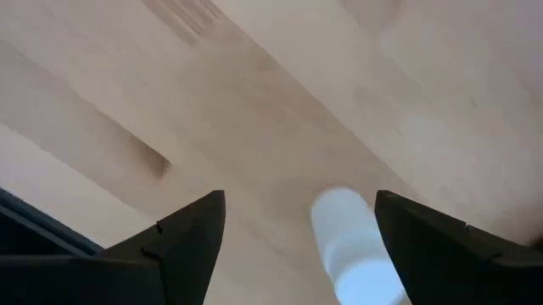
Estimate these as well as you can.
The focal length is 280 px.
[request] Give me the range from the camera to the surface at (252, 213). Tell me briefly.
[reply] Close to 19.6 cm.
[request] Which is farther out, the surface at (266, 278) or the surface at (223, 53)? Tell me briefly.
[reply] The surface at (266, 278) is the more distant one.
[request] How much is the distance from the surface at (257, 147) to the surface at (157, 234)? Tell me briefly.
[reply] I'd say 11.7 cm.
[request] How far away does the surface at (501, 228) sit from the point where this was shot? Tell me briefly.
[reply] Around 20.7 cm.
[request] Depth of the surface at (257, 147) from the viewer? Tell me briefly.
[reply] About 18.0 cm.
